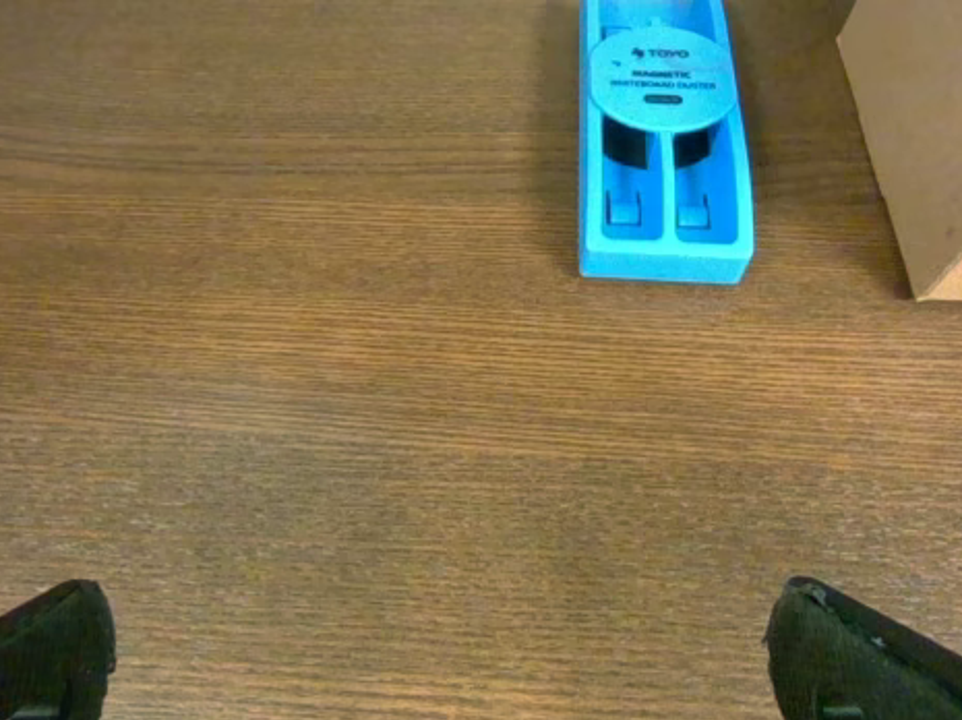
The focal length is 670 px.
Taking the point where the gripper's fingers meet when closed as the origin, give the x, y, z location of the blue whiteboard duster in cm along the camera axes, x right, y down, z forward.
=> (7.2, -10.5, 12.6)
